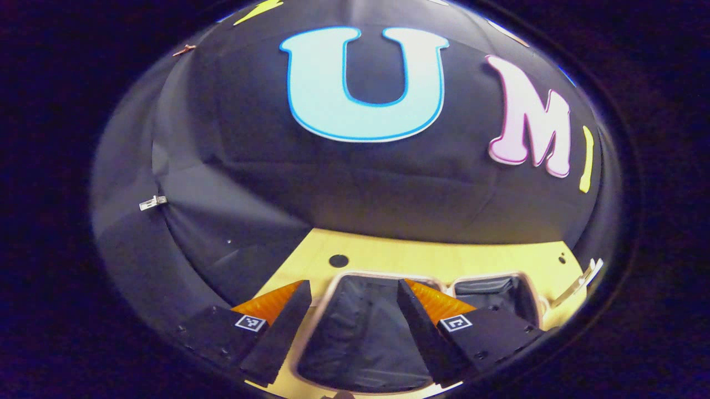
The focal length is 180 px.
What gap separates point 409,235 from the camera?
49.7 centimetres

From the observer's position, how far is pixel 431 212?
404mm

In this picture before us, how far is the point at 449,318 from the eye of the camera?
0.213ft

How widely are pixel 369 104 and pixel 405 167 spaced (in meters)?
0.151

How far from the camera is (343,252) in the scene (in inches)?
19.38

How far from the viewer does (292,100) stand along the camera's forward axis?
0.258m

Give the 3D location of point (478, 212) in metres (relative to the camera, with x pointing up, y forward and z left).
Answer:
(-0.028, 0.369, -0.313)

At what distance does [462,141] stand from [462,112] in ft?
0.207

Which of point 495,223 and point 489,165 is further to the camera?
point 495,223

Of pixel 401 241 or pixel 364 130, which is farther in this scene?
pixel 401 241

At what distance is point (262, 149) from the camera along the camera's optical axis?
34.9cm

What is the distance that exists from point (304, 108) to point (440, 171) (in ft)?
0.956

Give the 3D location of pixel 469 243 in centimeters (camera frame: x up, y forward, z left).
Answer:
(-14.7, 47.1, -37.1)

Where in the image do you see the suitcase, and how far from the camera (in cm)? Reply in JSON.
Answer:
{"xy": [360, 332], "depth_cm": 22.2}

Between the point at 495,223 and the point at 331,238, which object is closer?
the point at 495,223

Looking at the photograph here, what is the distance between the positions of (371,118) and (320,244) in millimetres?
420

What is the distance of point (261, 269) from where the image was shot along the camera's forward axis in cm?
48.5

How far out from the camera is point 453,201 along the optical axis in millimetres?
365
